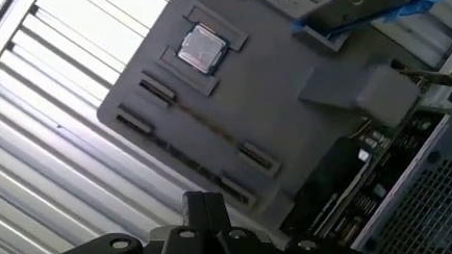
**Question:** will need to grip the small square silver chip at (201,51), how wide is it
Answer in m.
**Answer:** 0.035

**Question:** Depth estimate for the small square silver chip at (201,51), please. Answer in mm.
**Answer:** 357

